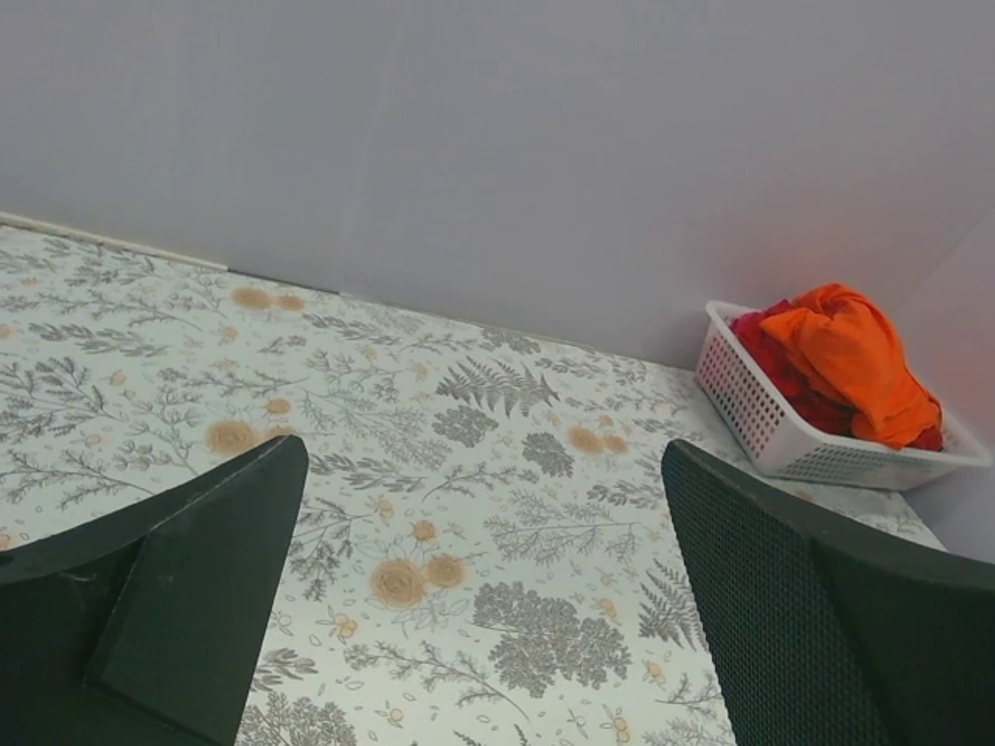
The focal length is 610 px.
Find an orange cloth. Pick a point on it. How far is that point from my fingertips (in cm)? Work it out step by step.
Where the fingertips would meet: at (479, 452), depth ≈ 14.9 cm
Orange cloth: at (841, 342), depth ≈ 66.6 cm
Ahead = object depth - fingertip depth = 66.6 - 14.9 = 51.7 cm
Right of the fingertips ≈ 39.4 cm
Down from the fingertips ≈ -5.8 cm
Total distance = √(ahead² + right² + down²) = √(51.7² + 39.4² + (-5.8)²) = 65.3 cm
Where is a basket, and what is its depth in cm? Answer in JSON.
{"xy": [779, 442], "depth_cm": 69.1}
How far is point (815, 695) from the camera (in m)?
0.080
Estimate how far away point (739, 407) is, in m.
0.754
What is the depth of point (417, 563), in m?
0.470
